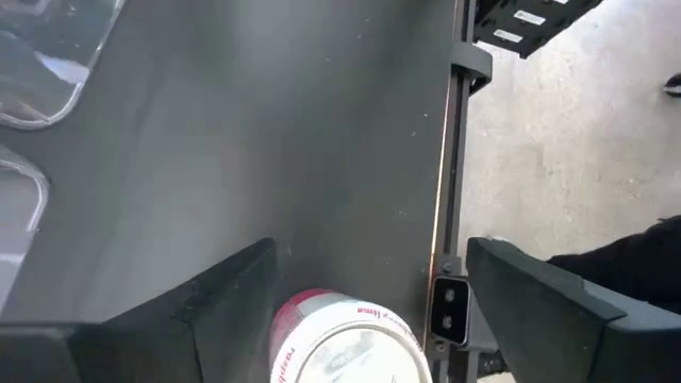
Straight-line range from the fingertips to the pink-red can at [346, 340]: 0.040 metres.
